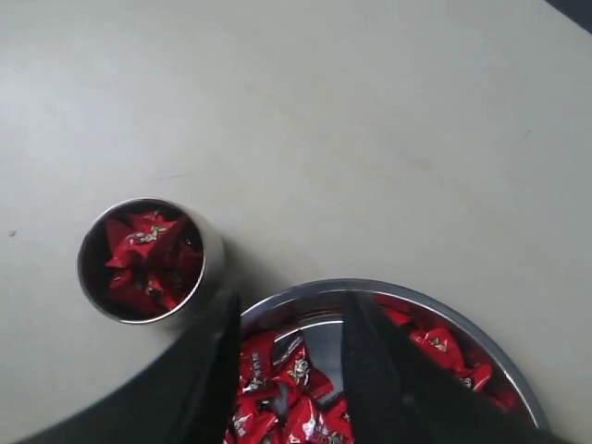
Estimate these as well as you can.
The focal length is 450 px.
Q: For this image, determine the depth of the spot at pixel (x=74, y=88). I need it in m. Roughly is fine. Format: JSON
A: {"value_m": 0.34}
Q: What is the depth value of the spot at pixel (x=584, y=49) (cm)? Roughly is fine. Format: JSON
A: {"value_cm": 35}
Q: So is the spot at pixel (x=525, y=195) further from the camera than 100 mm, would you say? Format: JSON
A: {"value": true}
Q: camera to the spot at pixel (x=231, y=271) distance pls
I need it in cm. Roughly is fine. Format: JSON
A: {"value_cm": 32}
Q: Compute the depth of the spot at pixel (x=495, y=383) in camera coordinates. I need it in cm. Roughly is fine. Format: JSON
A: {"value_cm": 28}
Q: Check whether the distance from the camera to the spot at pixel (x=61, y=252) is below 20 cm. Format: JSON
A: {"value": false}
